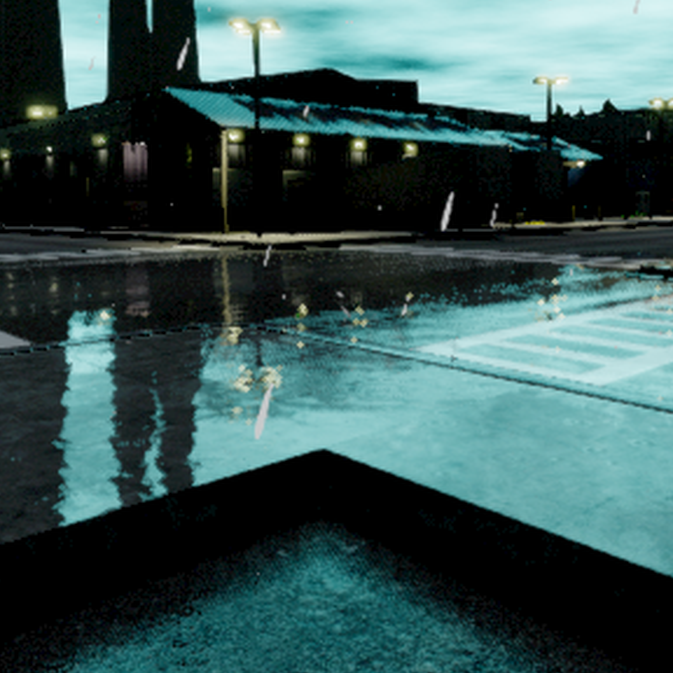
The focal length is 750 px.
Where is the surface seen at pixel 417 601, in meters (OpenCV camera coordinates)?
(0.45, 1.42, 4.29)

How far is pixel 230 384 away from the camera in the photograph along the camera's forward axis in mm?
7237

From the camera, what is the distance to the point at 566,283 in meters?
17.1

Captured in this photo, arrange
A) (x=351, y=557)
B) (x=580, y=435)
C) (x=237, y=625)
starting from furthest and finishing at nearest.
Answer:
(x=580, y=435), (x=351, y=557), (x=237, y=625)

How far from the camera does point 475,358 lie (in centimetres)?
937

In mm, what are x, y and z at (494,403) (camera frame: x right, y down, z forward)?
(1348, 535, 6389)

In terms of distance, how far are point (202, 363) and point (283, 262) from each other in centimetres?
1592

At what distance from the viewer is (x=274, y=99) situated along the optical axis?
45.3 metres

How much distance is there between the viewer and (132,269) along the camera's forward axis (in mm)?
22113

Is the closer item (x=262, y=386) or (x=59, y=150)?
(x=262, y=386)

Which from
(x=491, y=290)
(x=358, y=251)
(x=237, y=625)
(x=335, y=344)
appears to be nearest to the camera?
(x=237, y=625)

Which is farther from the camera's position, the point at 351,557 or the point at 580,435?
the point at 580,435

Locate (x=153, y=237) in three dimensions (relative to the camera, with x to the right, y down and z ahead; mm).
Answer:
(-8946, -5049, 37054)

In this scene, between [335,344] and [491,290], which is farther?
[491,290]

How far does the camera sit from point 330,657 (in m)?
3.83

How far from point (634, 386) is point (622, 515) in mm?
4060

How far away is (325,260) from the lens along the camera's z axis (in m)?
24.6

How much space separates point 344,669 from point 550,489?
159 cm

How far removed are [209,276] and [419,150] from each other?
37597 mm

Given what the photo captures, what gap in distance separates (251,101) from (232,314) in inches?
1291

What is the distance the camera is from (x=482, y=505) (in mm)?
4331

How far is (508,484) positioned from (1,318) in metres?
11.0

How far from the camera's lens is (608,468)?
4.83 meters
